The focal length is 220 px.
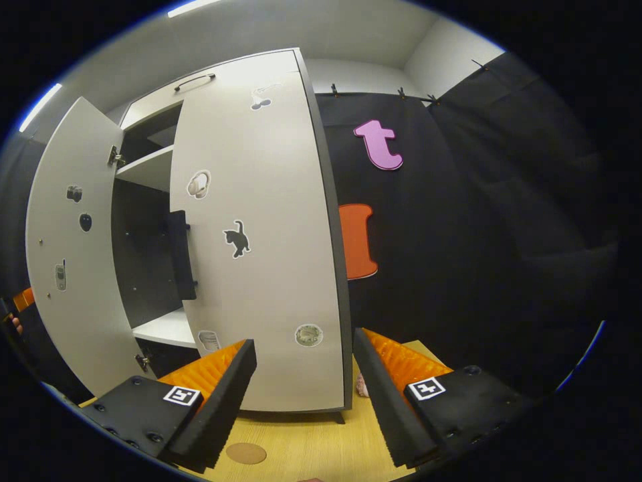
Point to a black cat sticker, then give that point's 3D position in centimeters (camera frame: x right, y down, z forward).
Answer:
[237, 239], at (-12.4, -0.3, 29.8)

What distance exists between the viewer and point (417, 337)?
0.811 metres

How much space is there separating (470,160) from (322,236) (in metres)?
0.893

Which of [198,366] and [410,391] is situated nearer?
[410,391]

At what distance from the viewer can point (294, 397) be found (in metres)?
0.312

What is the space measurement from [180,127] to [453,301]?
1.143 metres

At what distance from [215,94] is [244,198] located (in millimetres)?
288

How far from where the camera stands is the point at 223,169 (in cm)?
29.8

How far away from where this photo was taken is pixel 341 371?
0.310 metres

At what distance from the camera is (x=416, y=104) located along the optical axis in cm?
83.1

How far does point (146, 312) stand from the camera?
42.8 cm

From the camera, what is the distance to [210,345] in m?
0.300

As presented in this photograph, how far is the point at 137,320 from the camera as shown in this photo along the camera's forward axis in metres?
0.379

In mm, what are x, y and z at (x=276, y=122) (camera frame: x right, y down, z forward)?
(-68, -225, 303)

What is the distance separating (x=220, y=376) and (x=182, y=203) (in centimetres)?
31.5

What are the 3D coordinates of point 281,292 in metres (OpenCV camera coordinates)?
(-0.057, 0.087, 0.302)

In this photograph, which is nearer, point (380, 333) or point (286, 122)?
point (286, 122)

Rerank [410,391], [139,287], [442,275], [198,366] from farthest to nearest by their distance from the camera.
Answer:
[442,275] → [139,287] → [198,366] → [410,391]

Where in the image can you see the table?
(310, 442)
